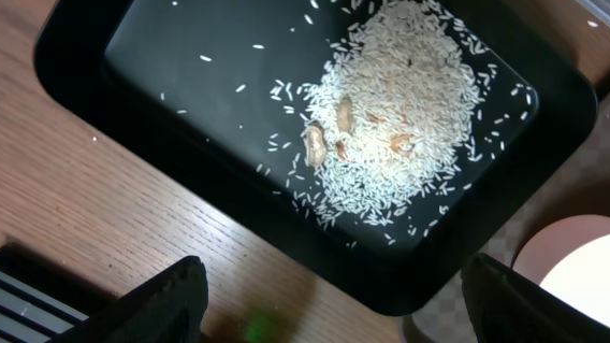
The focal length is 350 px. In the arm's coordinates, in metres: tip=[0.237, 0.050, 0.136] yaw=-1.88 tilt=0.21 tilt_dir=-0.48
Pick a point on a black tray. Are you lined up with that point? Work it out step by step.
Black tray: pixel (106, 77)
Spot straight below the gripper: (323, 148)
Error right in the picture ≈ -0.139 m
Error up in the picture ≈ 0.046 m
Picture right, in the arm's axes = (cos(yaw), sin(yaw)) = (cos(-1.88), sin(-1.88)) = (-0.304, -0.953)
Picture up, in the arm's axes = (-sin(yaw), cos(yaw)) = (0.953, -0.304)
Move = error right × picture right + error up × picture up = -0.139 × (-0.304, -0.953) + 0.046 × (0.953, -0.304) = (0.086, 0.118) m
Goal = tip + move = (0.237, 0.050) + (0.086, 0.118) = (0.323, 0.168) m
Length of the move = √(0.086² + 0.118²) = 0.146 m
Lined up (within 0.02 m)? 0.146 ≥ 0.02, so no
